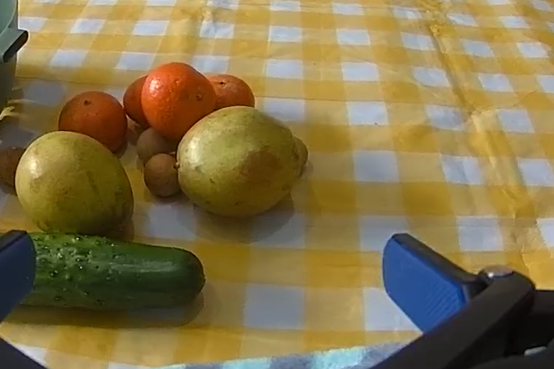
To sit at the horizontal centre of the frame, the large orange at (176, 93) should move right.
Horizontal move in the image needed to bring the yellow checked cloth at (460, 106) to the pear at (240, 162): left.
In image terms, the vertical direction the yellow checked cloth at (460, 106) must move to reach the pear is down.
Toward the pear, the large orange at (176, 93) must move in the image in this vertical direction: down.
